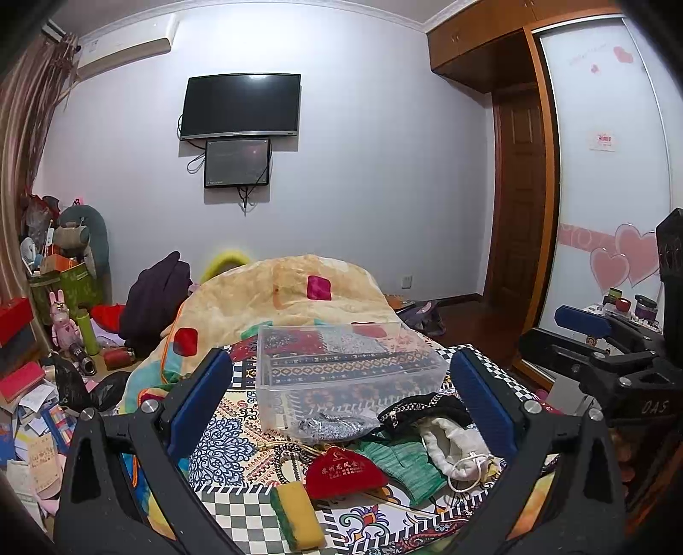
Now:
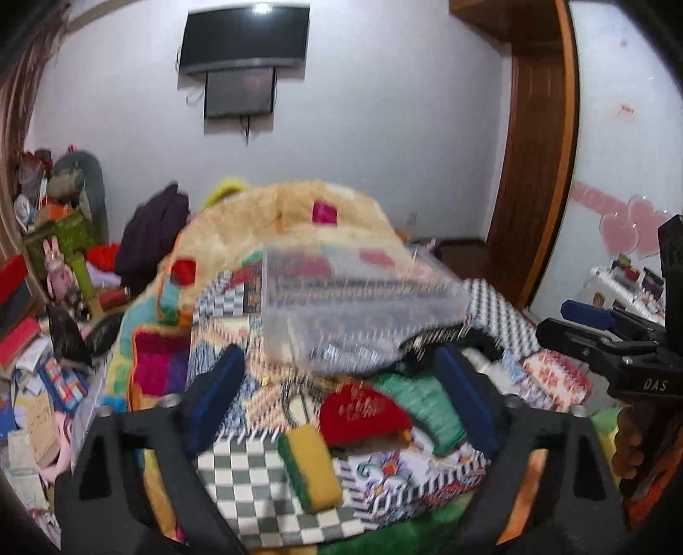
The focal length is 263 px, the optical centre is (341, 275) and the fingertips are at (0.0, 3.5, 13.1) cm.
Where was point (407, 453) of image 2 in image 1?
[384, 506]
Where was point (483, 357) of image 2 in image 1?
[454, 423]
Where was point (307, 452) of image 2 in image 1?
[294, 502]
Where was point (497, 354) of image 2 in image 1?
[468, 420]
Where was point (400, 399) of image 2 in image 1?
[378, 462]
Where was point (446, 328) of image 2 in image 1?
[423, 395]
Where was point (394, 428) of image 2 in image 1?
[373, 484]
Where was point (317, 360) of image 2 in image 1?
[305, 428]
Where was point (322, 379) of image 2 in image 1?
[310, 446]
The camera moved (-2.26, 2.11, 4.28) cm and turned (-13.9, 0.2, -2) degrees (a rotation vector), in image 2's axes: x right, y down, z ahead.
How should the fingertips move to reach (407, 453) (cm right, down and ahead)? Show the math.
Match in image 1: (384, 506)
Lens distortion: too large to triangulate
Depth ≈ 19.2 cm
Right of the camera ≈ 5.9 cm
Down from the camera ≈ 15.9 cm
Offset = (right, down, depth) - fingertips = (5.9, 15.9, 19.2) - (0.0, 3.5, 13.1) = (5.9, 12.4, 6.1) cm
If I closed now, would that point be between the fingertips? no
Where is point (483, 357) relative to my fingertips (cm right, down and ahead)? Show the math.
Match in image 1: (454, 423)
Lens distortion: significant, but it mostly cancels in the depth
With the camera's turn undone = (454, 423) rotated by (13.9, -0.2, 2) degrees = (438, 351)
Parallax in x = 438 - 483 = -45 px
Pixels from centre = 438 - 341 = 97 px
Depth = (focal length * move right - pixels from centre * move ahead) / parallax = (263 * (-2.26) - 97 * 4.28) / (-45) = (-594.38 - 415.16) / (-45) = -1009.54 / (-45) = 22.4 cm
Right of the camera ≈ 14.0 cm
Down from the camera ≈ 8.1 cm
Offset = (right, down, depth) - fingertips = (14.0, 8.1, 22.4) - (0.0, 3.5, 13.1) = (14.0, 4.6, 9.3) cm
If I closed now, would that point be between the fingertips? no
